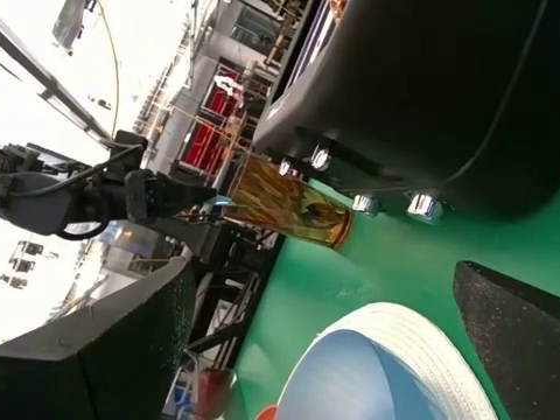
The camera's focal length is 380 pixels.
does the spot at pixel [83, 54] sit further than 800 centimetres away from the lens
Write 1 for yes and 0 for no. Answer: 0
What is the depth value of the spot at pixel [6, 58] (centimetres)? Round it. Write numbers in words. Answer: Three hundred twenty centimetres
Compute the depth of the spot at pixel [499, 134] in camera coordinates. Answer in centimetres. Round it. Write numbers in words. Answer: Twenty-two centimetres
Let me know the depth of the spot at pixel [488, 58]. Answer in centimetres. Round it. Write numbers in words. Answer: Twenty-two centimetres
